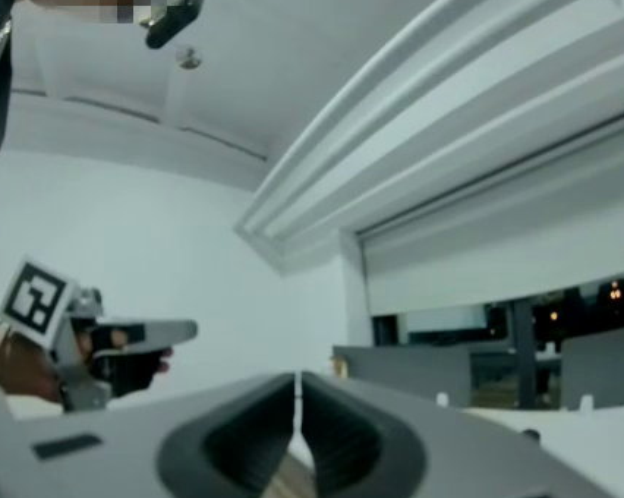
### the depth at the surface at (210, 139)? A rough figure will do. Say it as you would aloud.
two hundred fifteen centimetres

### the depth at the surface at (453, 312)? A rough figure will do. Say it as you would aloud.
one hundred fifteen centimetres

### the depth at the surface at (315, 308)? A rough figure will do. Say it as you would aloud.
one hundred sixty-six centimetres

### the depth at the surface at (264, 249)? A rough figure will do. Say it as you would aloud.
two hundred ten centimetres

